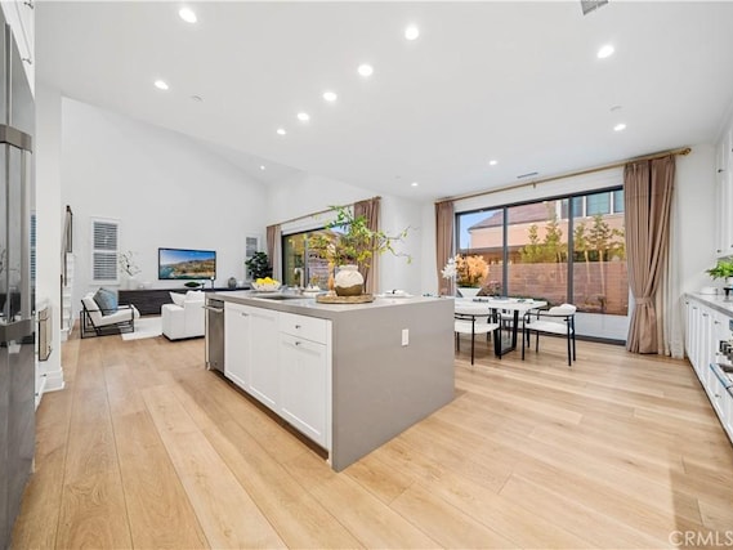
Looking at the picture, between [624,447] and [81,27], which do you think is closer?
[624,447]

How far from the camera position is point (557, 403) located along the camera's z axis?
2.44 metres

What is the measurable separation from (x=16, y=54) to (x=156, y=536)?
1968 millimetres

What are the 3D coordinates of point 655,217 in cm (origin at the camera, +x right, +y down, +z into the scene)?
(374, -75, 383)

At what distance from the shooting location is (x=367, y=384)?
5.90 ft

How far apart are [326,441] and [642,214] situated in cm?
475

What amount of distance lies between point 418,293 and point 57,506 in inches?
234

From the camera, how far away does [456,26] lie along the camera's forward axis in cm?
203

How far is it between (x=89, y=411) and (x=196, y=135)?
3.06m

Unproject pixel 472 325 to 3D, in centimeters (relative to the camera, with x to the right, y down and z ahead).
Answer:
(119, 56, 339)

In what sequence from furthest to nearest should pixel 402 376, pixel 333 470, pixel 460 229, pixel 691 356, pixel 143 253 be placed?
1. pixel 143 253
2. pixel 460 229
3. pixel 691 356
4. pixel 402 376
5. pixel 333 470

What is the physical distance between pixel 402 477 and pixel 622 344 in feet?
14.6

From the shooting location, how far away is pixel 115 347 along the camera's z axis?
4.53m

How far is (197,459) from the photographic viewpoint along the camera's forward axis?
181 cm

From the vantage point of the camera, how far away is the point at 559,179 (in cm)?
474

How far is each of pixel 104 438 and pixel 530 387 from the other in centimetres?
327

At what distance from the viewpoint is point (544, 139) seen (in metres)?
3.54

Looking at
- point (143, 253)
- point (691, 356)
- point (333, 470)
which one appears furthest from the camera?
point (143, 253)

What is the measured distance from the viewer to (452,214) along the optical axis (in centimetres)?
611

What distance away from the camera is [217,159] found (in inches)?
365

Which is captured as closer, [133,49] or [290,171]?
[133,49]

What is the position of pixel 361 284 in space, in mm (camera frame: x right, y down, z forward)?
(-30, 64, 2178)

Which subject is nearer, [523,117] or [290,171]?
[523,117]
